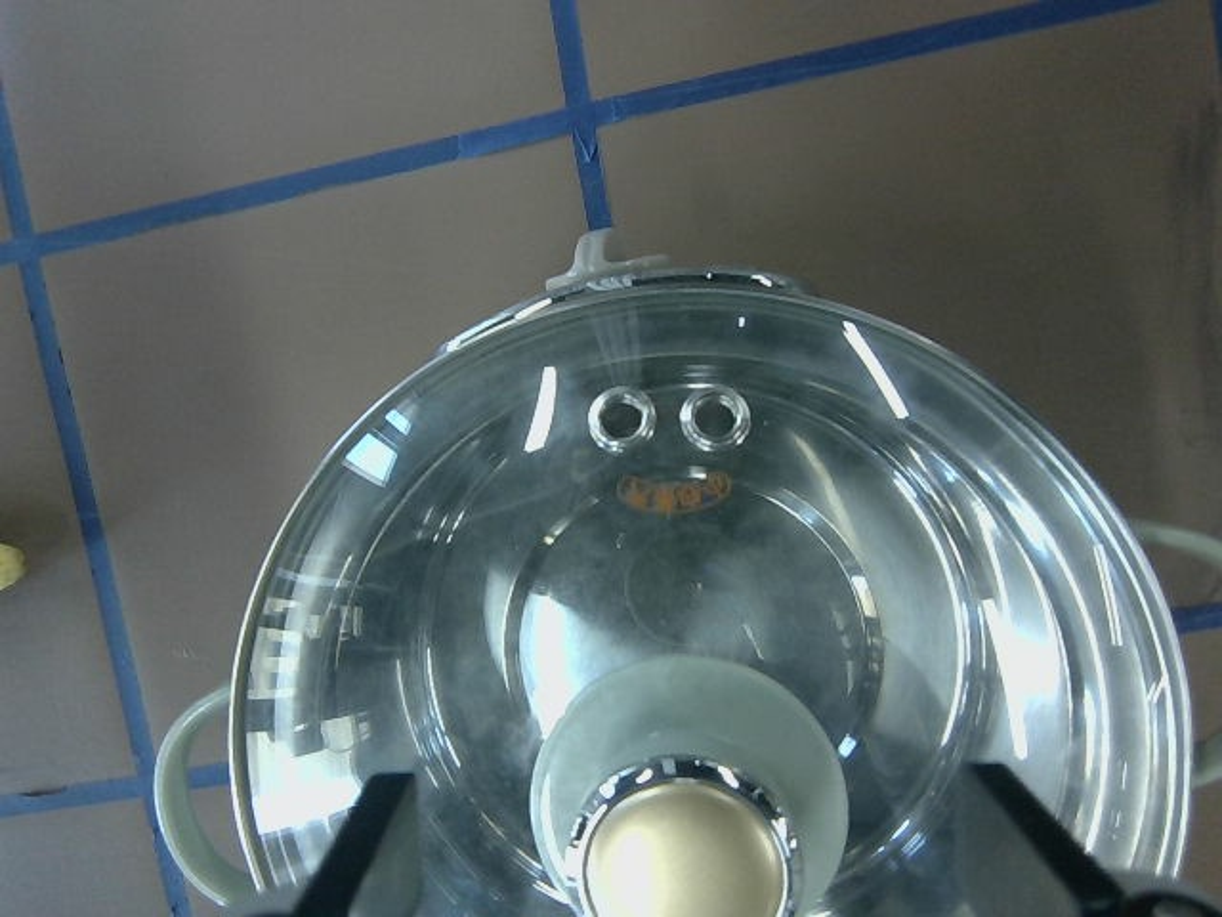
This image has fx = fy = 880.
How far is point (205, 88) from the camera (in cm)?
36.1
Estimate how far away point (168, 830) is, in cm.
25.5
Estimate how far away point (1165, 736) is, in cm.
21.4
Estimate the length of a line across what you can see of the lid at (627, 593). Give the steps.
Real size ≈ 22.6 cm
Endpoints: (253, 597), (1158, 588)
Apparent size = √((1158 - 253)² + (597 - 588)²) = 905 px
